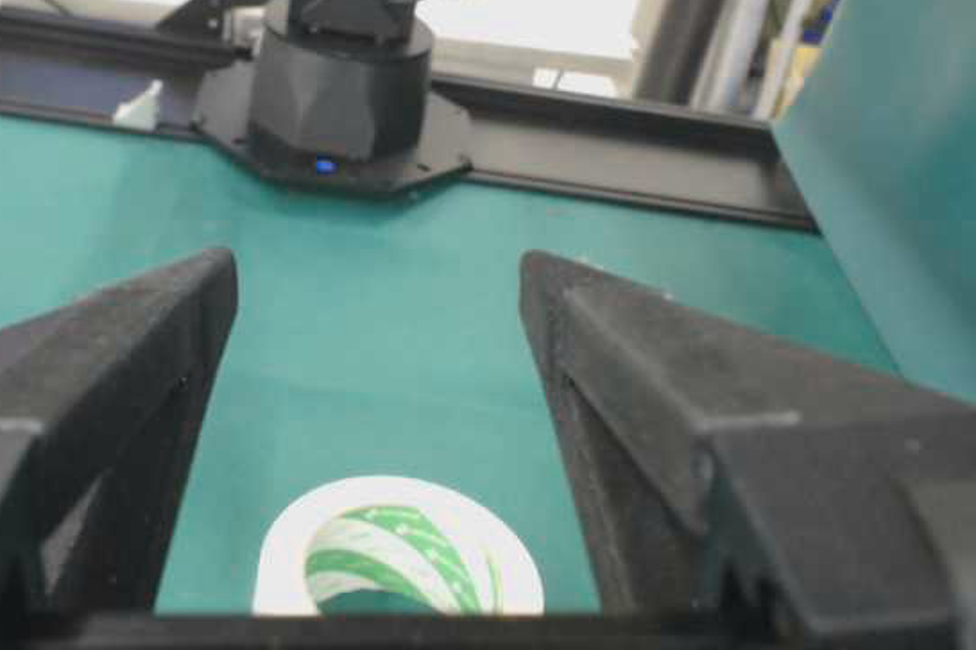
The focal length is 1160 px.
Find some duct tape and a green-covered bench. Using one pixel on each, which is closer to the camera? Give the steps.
Duct tape: pixel (398, 550), depth ≈ 46.3 cm
Green-covered bench: pixel (369, 310), depth ≈ 65.5 cm
Comparison: 46.3 < 65.5
Closer: duct tape
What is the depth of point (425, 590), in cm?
47.0
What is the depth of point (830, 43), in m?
0.89
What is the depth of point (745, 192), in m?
0.87
